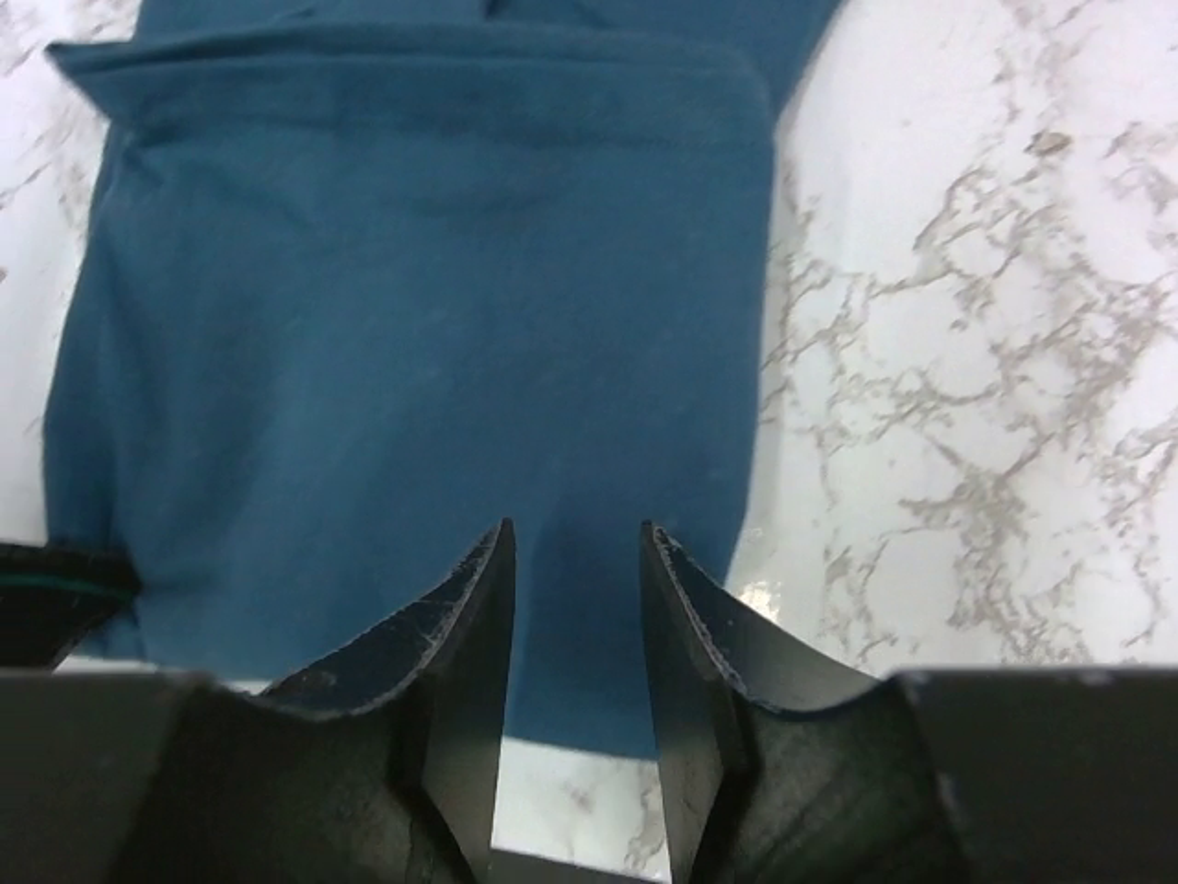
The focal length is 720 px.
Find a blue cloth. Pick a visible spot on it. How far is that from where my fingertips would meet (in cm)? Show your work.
Where the fingertips would meet: pixel (576, 544), depth ~ 14.9 cm
Blue cloth: pixel (418, 284), depth ~ 20.5 cm
Ahead = object depth - fingertip depth = 20.5 - 14.9 = 5.6 cm
Right of the fingertips ~ -4.6 cm
Down from the fingertips ~ -6.6 cm
Straight-line distance = sqrt(ahead**2 + right**2 + down**2) = sqrt(5.6**2 + (-4.6)**2 + (-6.6)**2) = 9.8 cm
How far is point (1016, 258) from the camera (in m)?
0.212
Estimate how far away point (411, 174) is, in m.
0.204
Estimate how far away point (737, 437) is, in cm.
19.6
